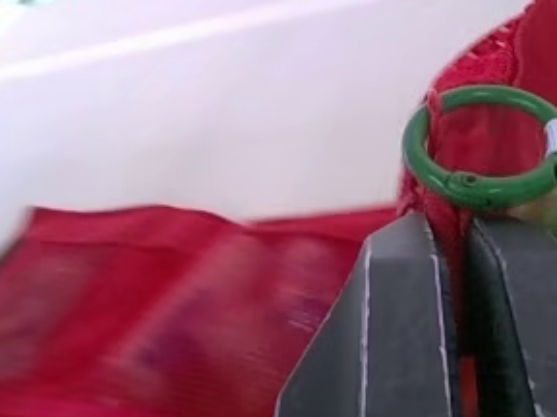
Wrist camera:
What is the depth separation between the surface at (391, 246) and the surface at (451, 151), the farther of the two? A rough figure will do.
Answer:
Estimated 1 in.
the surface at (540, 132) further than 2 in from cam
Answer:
yes
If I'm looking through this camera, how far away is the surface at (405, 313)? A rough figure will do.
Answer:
Around 3 in.
